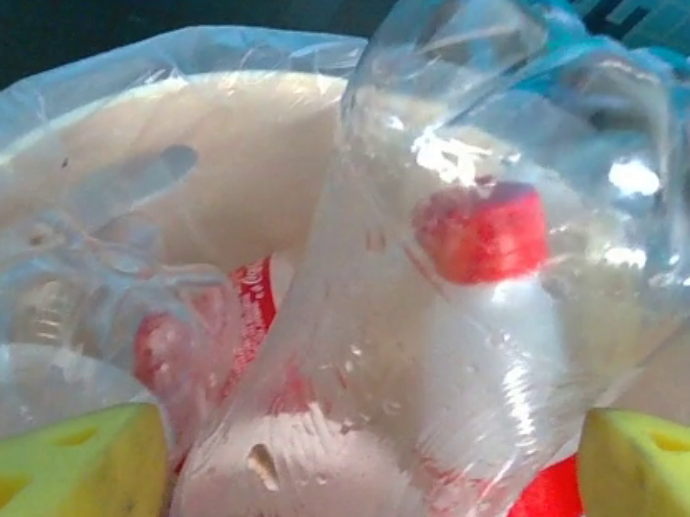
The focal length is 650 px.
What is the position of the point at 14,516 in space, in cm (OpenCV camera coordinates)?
(-3.2, 2.5, 6.5)

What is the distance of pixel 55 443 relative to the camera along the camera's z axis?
0.264ft

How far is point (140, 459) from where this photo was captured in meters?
0.088

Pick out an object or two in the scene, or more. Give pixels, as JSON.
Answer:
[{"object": "crushed bottle", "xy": [379, 357]}]

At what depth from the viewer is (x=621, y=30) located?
536 millimetres

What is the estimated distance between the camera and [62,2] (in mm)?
394

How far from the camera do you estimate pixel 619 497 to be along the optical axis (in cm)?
8.1

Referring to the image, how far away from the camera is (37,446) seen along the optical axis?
3.11 inches

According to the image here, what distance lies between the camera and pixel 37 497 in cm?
6.8

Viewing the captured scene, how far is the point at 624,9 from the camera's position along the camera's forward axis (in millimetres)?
514

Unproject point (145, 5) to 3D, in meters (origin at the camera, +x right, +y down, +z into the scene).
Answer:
(-0.130, -0.165, 0.411)
